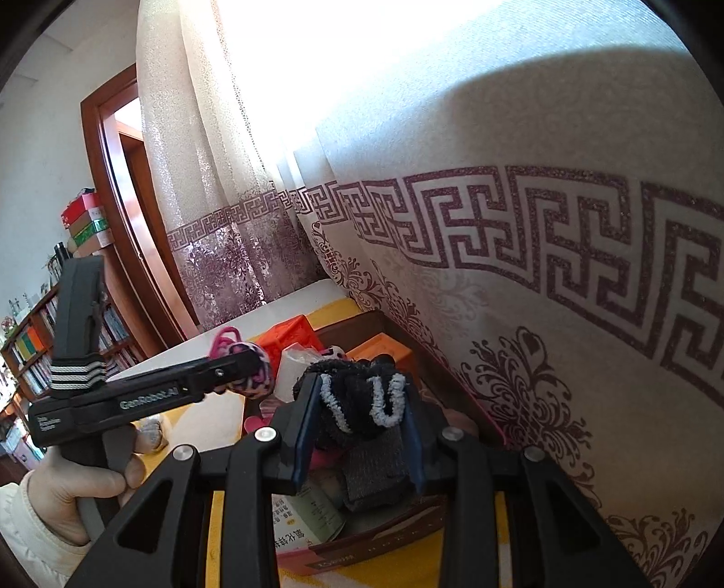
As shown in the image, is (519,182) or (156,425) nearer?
(519,182)

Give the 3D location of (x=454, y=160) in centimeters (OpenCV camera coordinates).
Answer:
(3.8, -5.6, 10.2)

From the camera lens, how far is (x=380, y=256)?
0.22m

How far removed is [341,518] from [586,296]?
0.19 m

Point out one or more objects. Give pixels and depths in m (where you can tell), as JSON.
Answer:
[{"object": "box", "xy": [377, 540], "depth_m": 0.112}, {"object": "doorway", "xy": [121, 189]}]

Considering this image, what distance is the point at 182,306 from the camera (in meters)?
1.59

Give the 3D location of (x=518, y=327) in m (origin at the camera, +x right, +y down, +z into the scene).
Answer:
(0.073, 0.015, 0.115)

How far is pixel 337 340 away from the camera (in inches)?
13.52

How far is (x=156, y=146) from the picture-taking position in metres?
0.44

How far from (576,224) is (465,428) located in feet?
0.51

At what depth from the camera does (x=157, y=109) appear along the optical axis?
0.41 metres

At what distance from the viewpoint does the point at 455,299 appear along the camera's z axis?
0.15 meters

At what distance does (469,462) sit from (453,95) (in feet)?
0.41

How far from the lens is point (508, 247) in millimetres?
103

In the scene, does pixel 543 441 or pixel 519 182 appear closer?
pixel 519 182

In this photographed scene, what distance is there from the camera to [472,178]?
0.334 ft

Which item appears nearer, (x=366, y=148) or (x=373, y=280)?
(x=366, y=148)

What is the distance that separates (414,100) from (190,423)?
43.9 cm
